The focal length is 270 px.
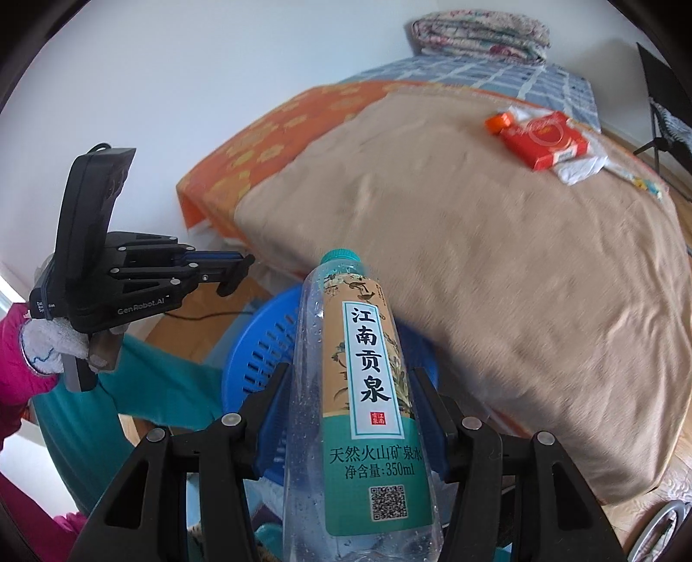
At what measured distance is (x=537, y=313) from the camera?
184 mm

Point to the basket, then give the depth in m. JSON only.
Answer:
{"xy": [259, 350], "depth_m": 0.358}

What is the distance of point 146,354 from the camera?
13.91 inches

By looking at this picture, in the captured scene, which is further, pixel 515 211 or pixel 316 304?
pixel 515 211

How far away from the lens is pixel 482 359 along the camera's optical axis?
18.5 centimetres

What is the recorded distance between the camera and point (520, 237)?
21.8cm

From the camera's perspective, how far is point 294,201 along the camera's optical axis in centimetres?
34.1

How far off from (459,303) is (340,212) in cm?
17.4

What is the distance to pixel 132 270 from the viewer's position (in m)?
0.135

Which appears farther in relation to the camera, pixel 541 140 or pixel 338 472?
pixel 541 140

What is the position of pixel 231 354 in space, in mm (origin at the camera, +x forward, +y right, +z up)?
(317, -153, -71)

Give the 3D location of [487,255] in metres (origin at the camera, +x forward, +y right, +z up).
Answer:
(0.221, 0.129, 0.041)

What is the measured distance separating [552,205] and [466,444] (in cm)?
29.6

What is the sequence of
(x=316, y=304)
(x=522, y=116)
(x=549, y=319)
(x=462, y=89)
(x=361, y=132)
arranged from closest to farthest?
1. (x=316, y=304)
2. (x=549, y=319)
3. (x=522, y=116)
4. (x=361, y=132)
5. (x=462, y=89)

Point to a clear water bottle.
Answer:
(367,390)

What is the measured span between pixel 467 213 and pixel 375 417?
0.242 meters

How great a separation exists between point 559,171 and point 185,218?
38.25 inches

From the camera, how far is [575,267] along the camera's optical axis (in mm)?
186

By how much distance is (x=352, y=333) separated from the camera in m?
0.107
